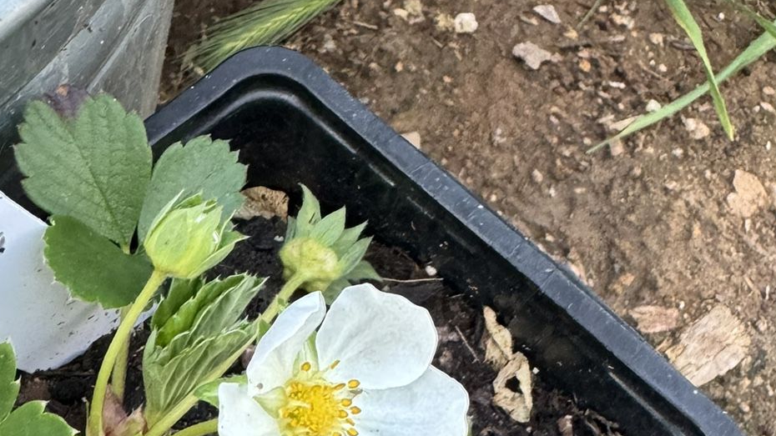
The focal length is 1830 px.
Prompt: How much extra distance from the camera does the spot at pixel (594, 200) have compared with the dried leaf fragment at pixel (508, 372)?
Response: 9.4 centimeters

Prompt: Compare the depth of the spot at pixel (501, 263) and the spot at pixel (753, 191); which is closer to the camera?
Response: The spot at pixel (501, 263)

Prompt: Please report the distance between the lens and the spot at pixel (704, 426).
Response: 26.2 centimeters

